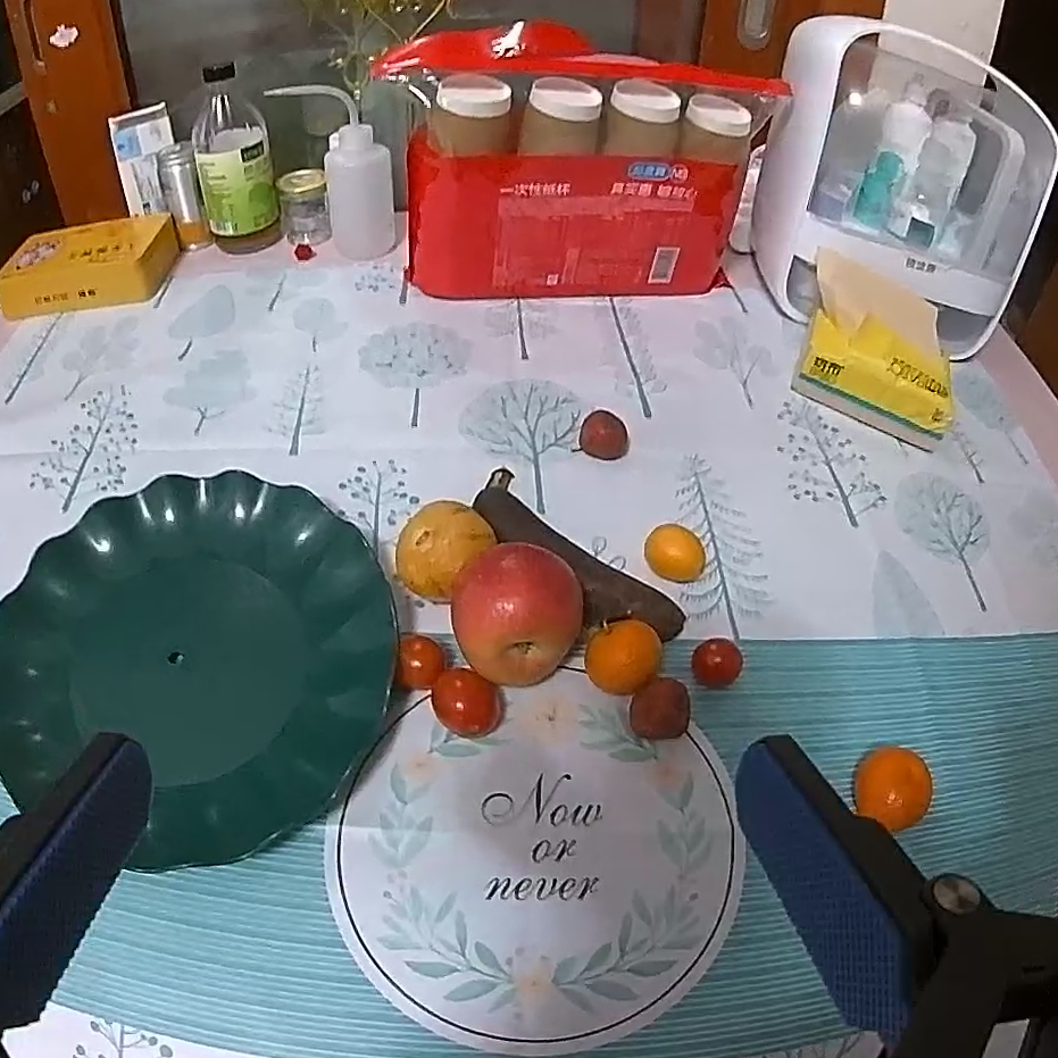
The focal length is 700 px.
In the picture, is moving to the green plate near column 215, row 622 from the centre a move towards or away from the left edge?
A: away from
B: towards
B
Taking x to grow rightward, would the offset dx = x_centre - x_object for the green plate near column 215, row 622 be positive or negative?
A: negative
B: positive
B
